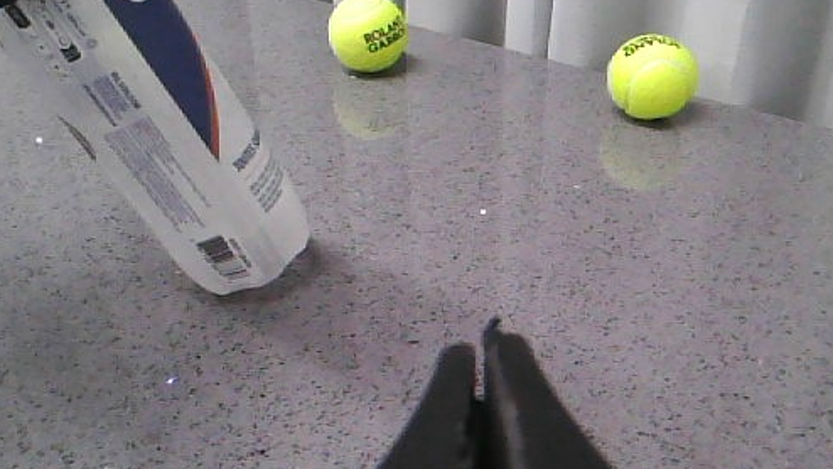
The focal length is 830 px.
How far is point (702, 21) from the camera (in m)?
0.687
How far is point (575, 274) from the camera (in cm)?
48.2
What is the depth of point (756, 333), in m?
0.442
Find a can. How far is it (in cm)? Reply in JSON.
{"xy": [144, 100], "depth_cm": 36.7}
